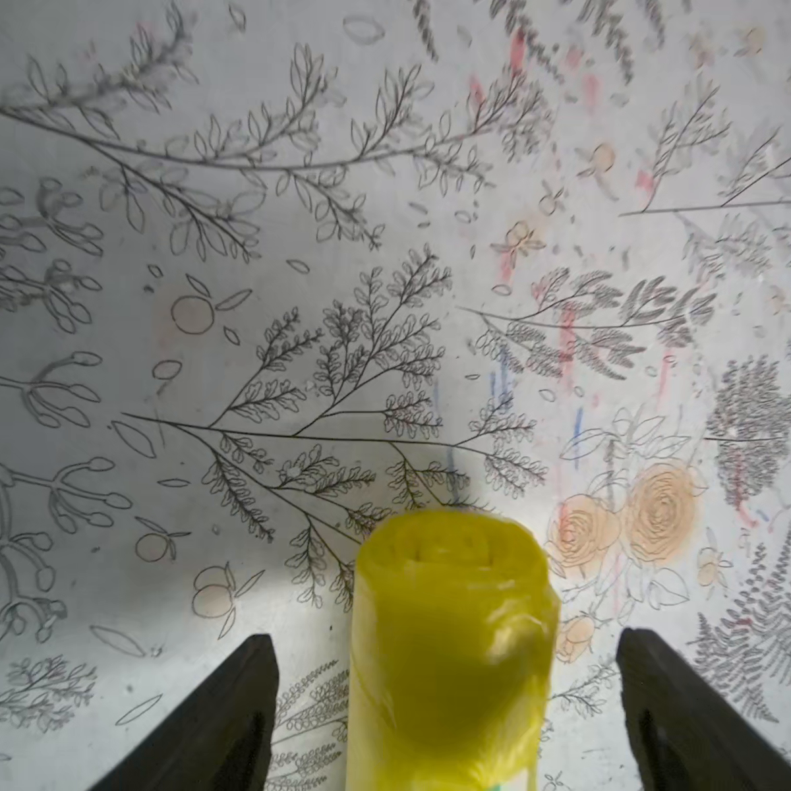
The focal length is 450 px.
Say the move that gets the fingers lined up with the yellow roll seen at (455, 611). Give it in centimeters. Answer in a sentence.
The alignment correction needed for the yellow roll seen at (455, 611) in the gripper's own frame is 0.2 cm right and 1.0 cm up.
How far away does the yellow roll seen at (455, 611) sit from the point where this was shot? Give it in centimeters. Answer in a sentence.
From where the picture was taken, the yellow roll seen at (455, 611) is about 9.1 cm away.
